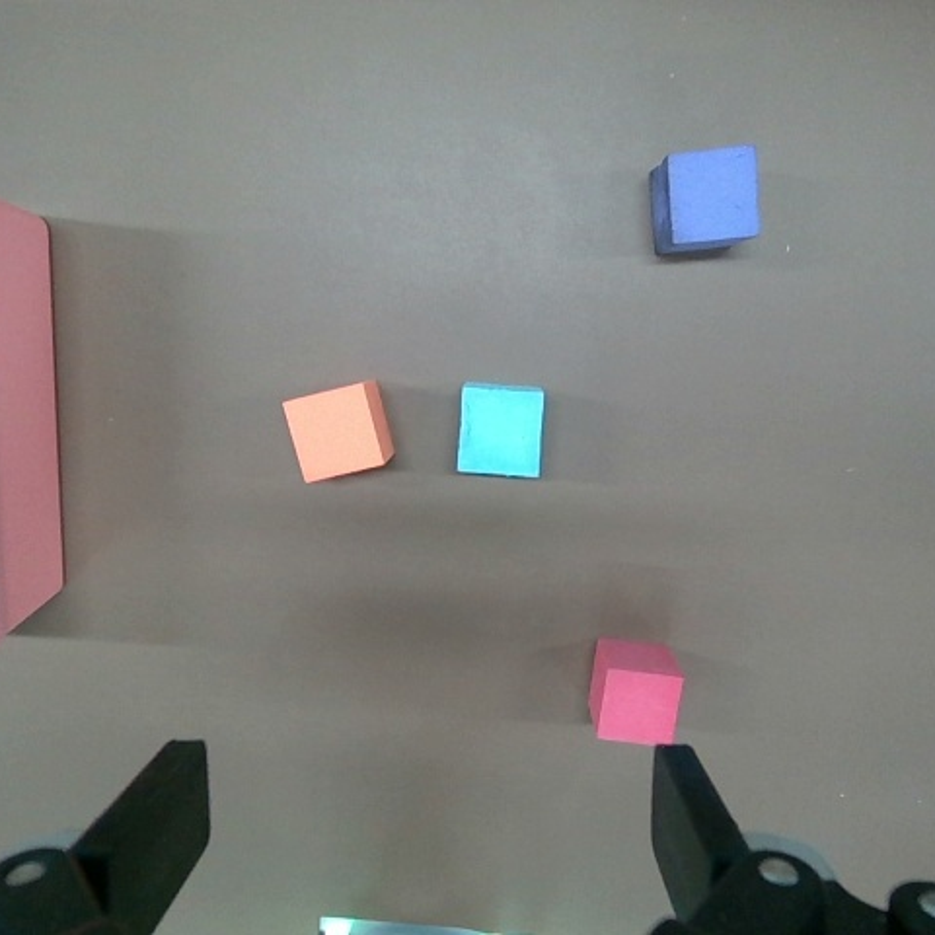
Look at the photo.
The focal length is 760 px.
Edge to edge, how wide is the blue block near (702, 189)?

Approximately 2.8 in.

